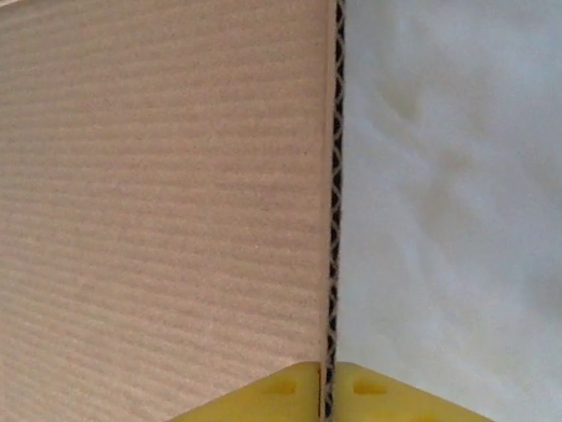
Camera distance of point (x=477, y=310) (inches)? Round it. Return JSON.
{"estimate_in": 5}

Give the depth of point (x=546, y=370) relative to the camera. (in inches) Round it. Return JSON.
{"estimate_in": 5}

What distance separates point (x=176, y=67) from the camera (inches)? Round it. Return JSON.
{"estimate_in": 5}

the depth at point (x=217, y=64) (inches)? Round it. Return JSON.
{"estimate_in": 5}

